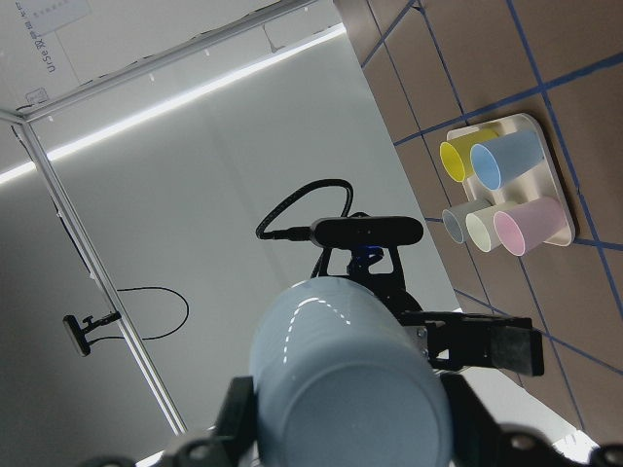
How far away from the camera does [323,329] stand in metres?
0.142

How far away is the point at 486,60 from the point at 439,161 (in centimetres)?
36.1

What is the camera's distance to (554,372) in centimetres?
96.1

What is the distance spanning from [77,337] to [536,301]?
1.159m

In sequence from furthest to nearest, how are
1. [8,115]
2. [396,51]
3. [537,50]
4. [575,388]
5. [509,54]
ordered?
[8,115], [396,51], [575,388], [509,54], [537,50]

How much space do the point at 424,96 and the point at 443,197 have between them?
267 mm

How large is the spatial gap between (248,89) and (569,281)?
6.518 ft

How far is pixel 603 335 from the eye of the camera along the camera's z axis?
0.733 m

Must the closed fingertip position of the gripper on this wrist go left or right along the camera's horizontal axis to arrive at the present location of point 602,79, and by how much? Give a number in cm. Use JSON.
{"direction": "right", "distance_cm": 31.7}

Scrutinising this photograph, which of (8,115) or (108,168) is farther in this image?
(108,168)

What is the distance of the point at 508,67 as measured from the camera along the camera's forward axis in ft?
2.184

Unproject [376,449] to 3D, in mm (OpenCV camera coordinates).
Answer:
(18, 62, 129)

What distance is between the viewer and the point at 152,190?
2400mm

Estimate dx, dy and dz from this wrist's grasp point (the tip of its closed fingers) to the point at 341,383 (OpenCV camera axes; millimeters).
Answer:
(-4, -15, -33)

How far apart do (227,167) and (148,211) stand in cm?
47.9

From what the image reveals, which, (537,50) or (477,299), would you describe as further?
(477,299)

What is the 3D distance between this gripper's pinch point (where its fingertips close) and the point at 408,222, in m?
0.212

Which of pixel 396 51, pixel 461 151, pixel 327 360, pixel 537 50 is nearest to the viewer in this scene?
pixel 327 360

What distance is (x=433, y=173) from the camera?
1.122 meters

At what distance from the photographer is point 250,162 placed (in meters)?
2.432

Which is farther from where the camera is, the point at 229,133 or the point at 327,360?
the point at 229,133

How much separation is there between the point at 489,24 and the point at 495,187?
239 millimetres

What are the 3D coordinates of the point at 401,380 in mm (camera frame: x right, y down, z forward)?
(25, 42, 128)

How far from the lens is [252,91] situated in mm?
2388

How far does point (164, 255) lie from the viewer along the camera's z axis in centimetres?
244.5

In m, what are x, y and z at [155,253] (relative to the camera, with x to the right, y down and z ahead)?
(-0.853, 0.107, 2.440)

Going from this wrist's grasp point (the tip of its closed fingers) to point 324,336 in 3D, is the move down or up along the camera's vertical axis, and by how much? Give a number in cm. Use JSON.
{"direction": "up", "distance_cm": 2.7}
